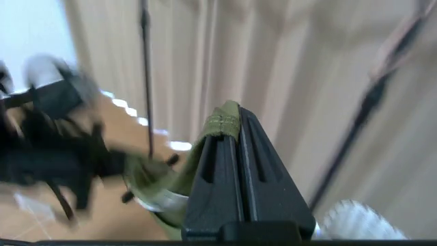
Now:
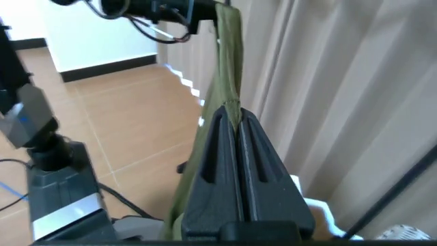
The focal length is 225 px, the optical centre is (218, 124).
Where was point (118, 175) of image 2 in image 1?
[49, 225]
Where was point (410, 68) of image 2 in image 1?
[322, 60]
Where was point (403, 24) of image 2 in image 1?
[309, 21]
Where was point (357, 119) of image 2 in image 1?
[289, 112]
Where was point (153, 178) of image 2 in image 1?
[96, 216]
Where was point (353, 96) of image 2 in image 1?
[282, 92]
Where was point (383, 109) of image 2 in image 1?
[309, 100]
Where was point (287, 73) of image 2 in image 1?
[219, 79]
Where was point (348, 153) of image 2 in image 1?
[288, 146]
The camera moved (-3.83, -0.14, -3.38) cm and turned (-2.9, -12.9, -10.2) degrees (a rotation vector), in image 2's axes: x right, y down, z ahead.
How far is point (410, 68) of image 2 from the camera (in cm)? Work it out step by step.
Same point in image 1: (322, 60)
Lens distortion: small
Corrected for the turn = (322, 60) rotated by (2.9, 12.9, 10.2) degrees = (407, 64)
Shift in y = 64 - 68 = -4 px, too small to triangulate
Depth ≈ 63.2 cm
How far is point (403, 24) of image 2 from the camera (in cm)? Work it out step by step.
Same point in image 1: (309, 21)
Lens distortion: small
Corrected for the turn = (309, 21) rotated by (2.9, 12.9, 10.2) degrees = (400, 17)
Shift in y = 17 - 24 = -7 px, too small to triangulate
Depth ≈ 60.9 cm
